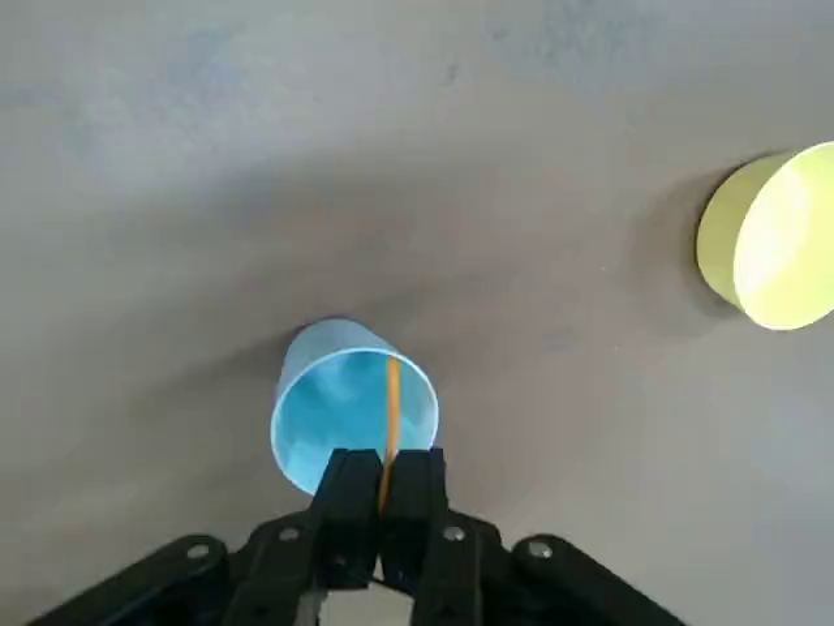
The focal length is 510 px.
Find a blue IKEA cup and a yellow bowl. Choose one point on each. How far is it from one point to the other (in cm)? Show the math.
Blue IKEA cup: pixel (331, 407), depth ≈ 29.8 cm
Yellow bowl: pixel (765, 231), depth ≈ 35.8 cm
Difference in the image plane ≈ 32.1 cm
Depth difference = 35.8 - 29.8 = 6.0 cm
Total distance = √(difference in the image plane² + depth difference²) = √(32.1² + 6.0²) = 32.7 cm
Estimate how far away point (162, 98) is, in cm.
23.7
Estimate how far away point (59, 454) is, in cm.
27.6
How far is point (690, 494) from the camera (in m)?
0.430
